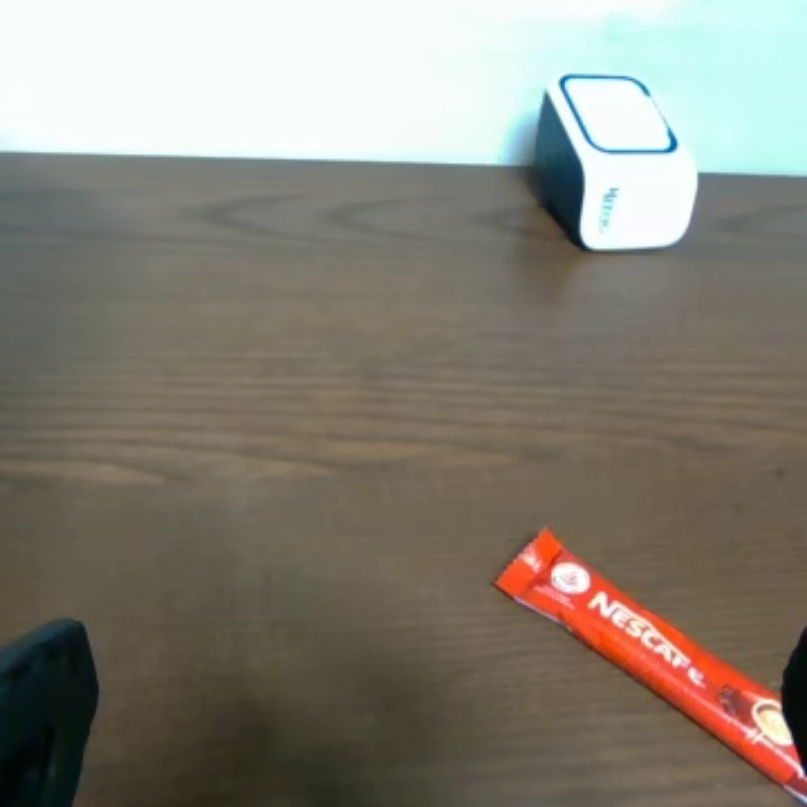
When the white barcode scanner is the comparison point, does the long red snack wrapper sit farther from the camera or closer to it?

closer

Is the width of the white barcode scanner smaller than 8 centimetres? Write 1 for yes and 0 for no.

0

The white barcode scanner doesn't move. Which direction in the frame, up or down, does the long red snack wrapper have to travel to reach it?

up

